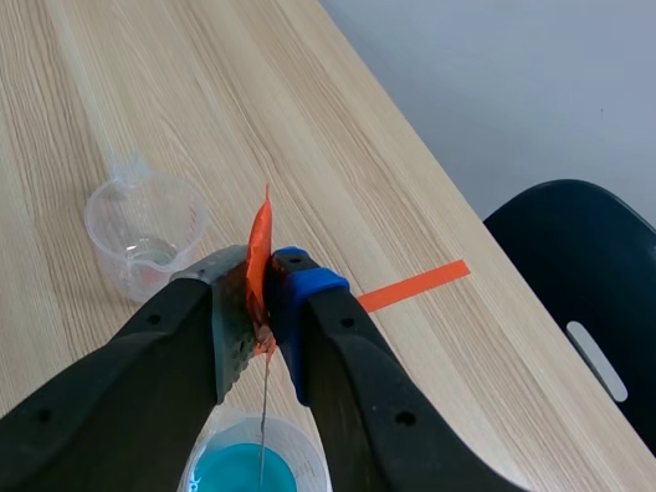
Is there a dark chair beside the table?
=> Yes, there is.
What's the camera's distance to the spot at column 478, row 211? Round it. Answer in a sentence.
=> The camera depth at the spot at column 478, row 211 is 127 centimetres.
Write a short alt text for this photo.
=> A black gripper holds a thin rod with an orange wrapping above a wooden table with clear plastic cups.
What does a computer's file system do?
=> It organizes how files are stored on a drive and found again later.
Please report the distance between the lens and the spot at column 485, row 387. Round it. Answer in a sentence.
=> The picture puts the spot at column 485, row 387 at a depth of 49 centimetres.
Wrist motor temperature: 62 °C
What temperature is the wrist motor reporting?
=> 62 °C
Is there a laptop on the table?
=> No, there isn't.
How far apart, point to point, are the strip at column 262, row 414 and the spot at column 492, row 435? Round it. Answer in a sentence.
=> The spot at column 492, row 435 lies at a distance from the strip at column 262, row 414 of about 22 centimetres.
